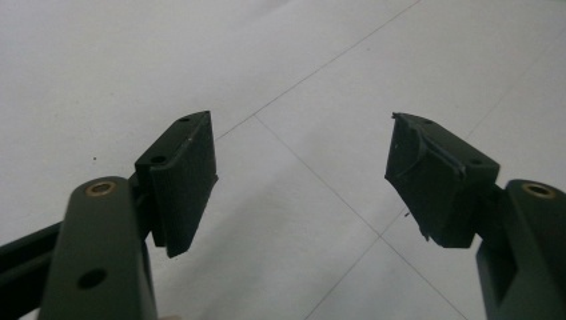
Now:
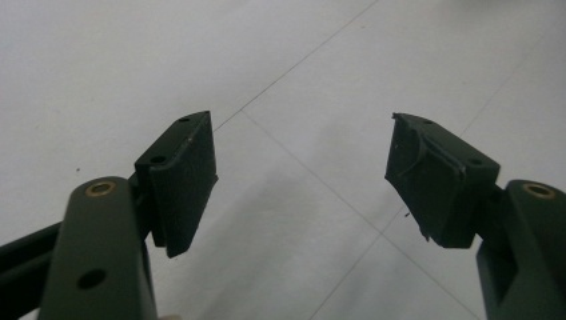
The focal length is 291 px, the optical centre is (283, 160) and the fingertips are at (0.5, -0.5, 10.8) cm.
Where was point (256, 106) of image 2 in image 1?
[269, 111]
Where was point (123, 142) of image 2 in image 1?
[140, 135]
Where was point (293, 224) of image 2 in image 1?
[298, 223]
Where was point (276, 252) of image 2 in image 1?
[280, 250]
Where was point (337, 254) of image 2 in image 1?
[337, 253]
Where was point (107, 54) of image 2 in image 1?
[128, 52]
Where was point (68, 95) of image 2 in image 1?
[88, 87]
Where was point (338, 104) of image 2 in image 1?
[345, 116]
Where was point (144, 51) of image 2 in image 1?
[164, 52]
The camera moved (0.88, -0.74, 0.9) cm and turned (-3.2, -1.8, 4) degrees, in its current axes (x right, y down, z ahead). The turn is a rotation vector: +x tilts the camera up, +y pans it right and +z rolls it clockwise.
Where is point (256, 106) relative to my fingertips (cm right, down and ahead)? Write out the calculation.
Same point in image 1: (269, 111)
Lens distortion: small
Corrected for the turn = (269, 111) rotated by (3.2, 1.8, -4) degrees = (274, 95)
Shift in x = 274 - 256 = 18 px
Pixels from centre = 274 - 283 = -9 px
Depth = (focal length · move right - pixels from centre · move ahead) / shift = (291 · 0.88 - (-9) · 0.9) / 18 = (256.08 - (-8.1)) / 18 = 264.18 / 18 = 14.7 cm
Right of the camera = (x - centre x) · depth / focal length = (256 - 283) · 14.7 / 291 = -1.4 cm
Down from the camera = (y - centre y) · depth / focal length = (106 - 160) · 14.7 / 291 = -2.7 cm
From the fingertips = (right, down, depth) - fingertips = (-1.4, -2.7, 14.7) - (0.5, -0.5, 10.8) = (-1.9, -2.2, 3.9) cm
Would closing now pinch that exact spot? no
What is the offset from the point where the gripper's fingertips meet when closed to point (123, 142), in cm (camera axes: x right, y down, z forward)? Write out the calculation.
Same point in image 1: (140, 135)
Lens distortion: small
Corrected for the turn = (140, 135) rotated by (3.2, 1.8, -4) degrees = (149, 129)
Shift in x = 149 - 123 = 26 px
Pixels from centre = 149 - 283 = -134 px
Depth = (focal length · move right - pixels from centre · move ahead) / shift = (291 · 0.88 - (-134) · 0.9) / 26 = (256.08 - (-120.6)) / 26 = 376.68 / 26 = 14.5 cm
Right of the camera = (x - centre x) · depth / focal length = (123 - 283) · 14.5 / 291 = -8.0 cm
Down from the camera = (y - centre y) · depth / focal length = (142 - 160) · 14.5 / 291 = -0.9 cm
From the fingertips = (right, down, depth) - fingertips = (-8.0, -0.9, 14.5) - (0.5, -0.5, 10.8) = (-8.5, -0.4, 3.7) cm
Would closing now pinch that exact spot? no
